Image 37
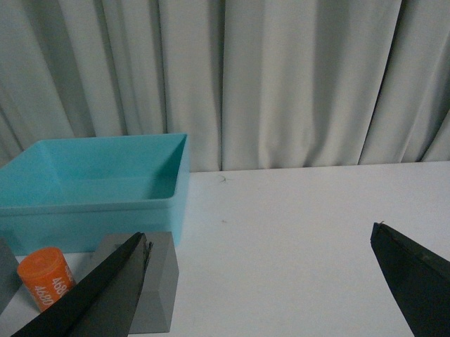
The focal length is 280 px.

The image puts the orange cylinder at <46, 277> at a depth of 31.8 cm.
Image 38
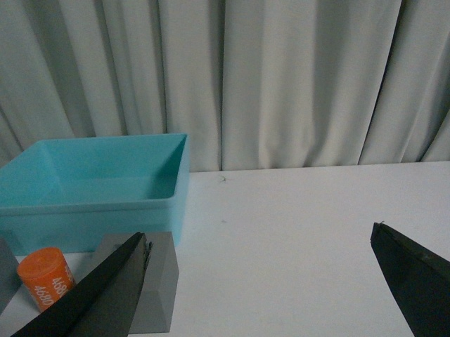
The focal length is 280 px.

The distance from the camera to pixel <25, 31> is 47.8 cm.
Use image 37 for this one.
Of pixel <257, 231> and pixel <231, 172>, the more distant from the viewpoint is pixel <231, 172>.
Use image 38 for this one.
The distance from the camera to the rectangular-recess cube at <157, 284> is 29.5 cm.
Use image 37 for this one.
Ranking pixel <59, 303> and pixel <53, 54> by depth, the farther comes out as pixel <53, 54>.
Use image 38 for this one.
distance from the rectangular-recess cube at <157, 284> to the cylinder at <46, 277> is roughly 13.5 cm
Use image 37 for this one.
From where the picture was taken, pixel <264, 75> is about 51.5 cm away.
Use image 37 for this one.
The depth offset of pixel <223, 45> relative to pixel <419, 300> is 42.8 cm.
